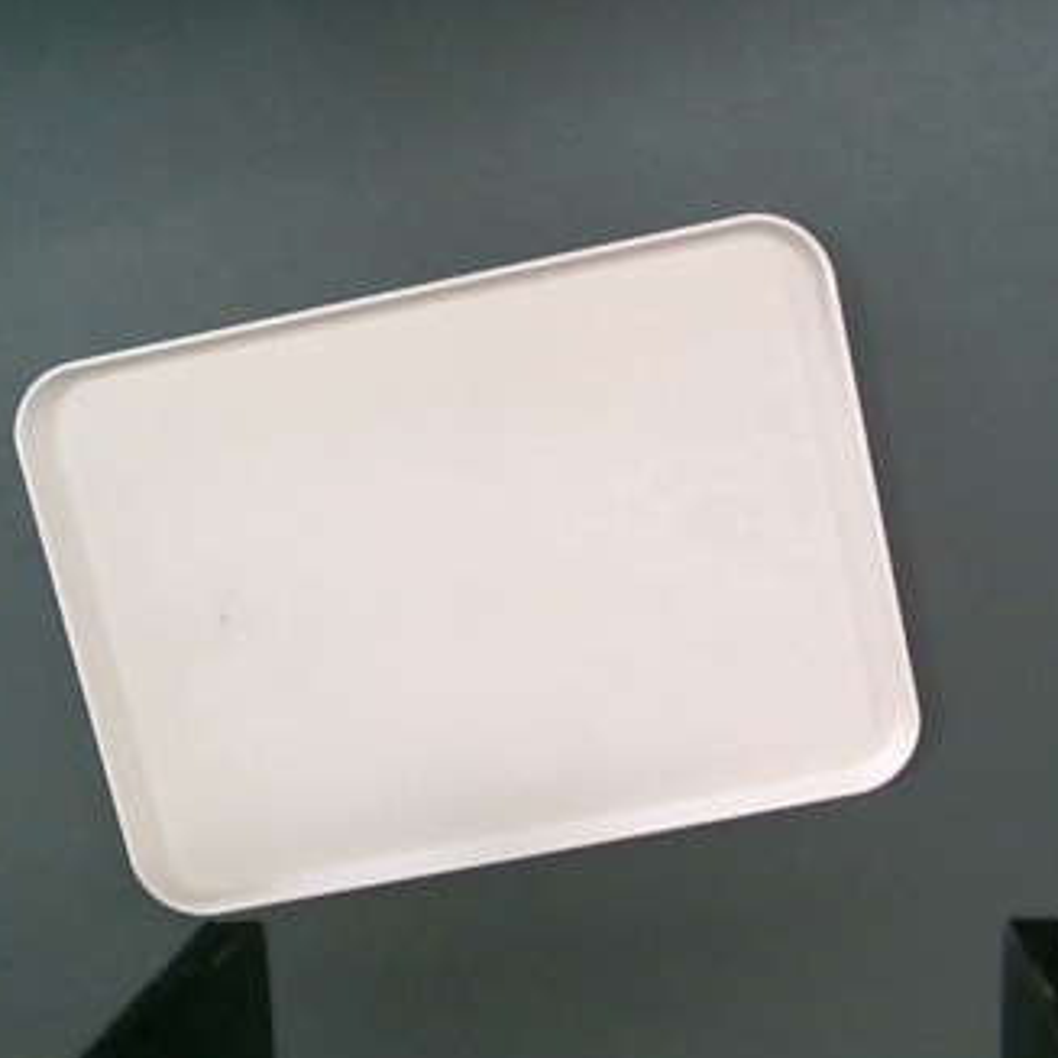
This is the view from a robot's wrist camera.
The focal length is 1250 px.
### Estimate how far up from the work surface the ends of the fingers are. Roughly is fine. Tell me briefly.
To bring its tips level with the work surface, the hand must descend 0.42 m.

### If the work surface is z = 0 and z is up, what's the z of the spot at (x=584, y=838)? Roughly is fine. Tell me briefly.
The spot at (x=584, y=838) is 0.00 m above the work surface.

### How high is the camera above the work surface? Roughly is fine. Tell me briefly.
The lens's height over the work surface is 0.57 m.

